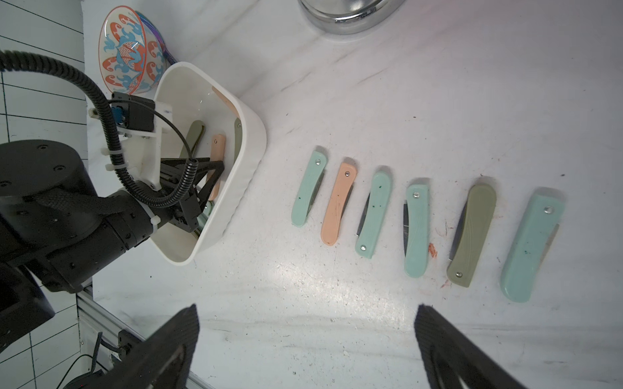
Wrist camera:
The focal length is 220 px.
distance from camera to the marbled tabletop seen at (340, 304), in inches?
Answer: 11.7
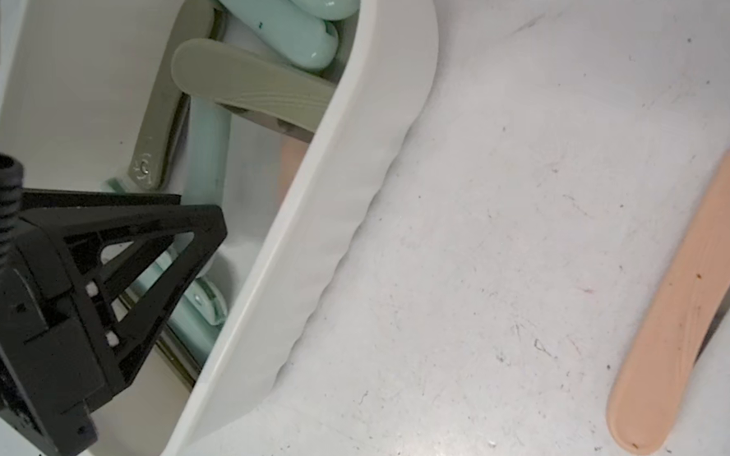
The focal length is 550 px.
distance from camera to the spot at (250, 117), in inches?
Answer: 10.7
